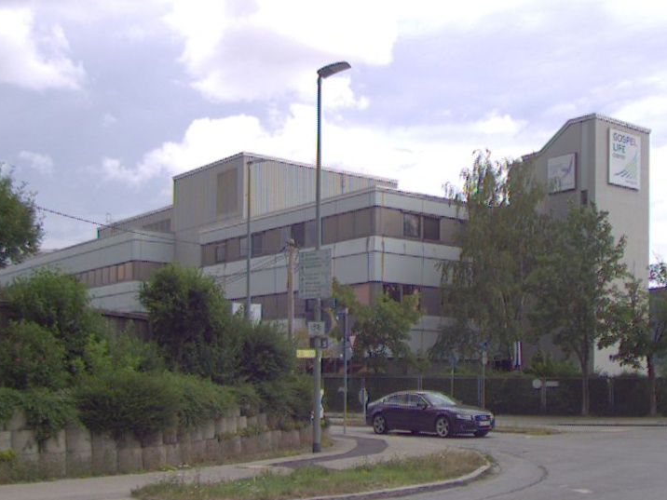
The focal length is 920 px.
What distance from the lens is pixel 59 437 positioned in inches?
629

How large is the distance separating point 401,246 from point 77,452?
1651 inches

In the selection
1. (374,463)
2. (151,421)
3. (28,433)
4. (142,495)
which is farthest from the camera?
(151,421)

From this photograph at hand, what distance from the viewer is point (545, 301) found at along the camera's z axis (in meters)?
39.3

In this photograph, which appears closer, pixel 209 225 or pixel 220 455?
pixel 220 455

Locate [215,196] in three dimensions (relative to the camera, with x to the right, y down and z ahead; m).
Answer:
(-9.80, -4.09, 77.34)

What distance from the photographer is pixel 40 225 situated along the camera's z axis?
17739 mm

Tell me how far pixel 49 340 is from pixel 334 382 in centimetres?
4045

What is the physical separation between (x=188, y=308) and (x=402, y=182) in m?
37.1

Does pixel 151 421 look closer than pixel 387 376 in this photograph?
Yes

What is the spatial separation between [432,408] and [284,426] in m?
7.27

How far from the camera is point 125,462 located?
1610 cm

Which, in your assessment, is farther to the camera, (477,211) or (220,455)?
(477,211)

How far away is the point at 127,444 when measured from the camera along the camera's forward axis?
16.5m

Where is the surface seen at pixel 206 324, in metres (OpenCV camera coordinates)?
(-3.13, 1.78, 22.45)

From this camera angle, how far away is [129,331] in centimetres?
1894

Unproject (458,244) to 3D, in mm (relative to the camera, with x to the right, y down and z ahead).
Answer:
(7415, -220, 54863)

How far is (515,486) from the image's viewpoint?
12.2 metres

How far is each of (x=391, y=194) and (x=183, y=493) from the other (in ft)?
153

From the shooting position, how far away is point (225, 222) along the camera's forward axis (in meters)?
68.4

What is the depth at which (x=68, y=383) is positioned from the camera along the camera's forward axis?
16517mm

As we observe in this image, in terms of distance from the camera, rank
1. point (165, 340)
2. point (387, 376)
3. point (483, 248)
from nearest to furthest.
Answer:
1. point (165, 340)
2. point (387, 376)
3. point (483, 248)

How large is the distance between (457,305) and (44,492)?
4214 cm
